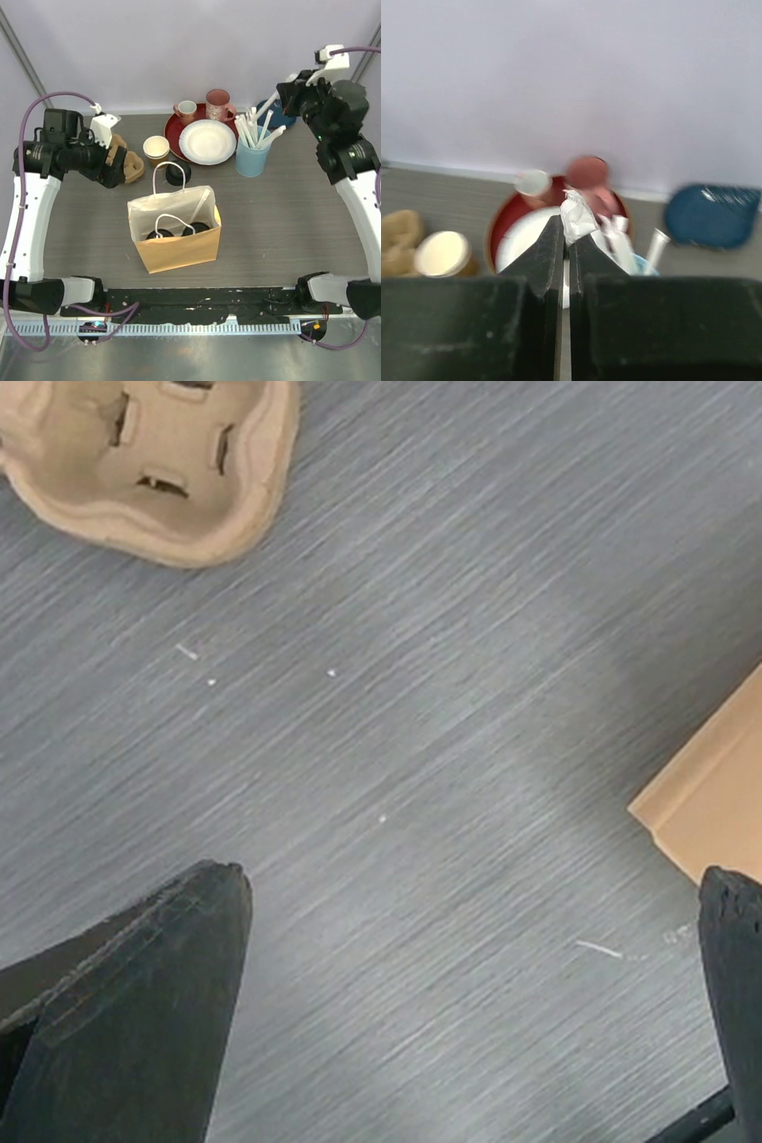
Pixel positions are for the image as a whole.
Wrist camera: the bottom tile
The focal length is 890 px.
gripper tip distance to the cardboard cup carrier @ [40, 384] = 29.9 centimeters
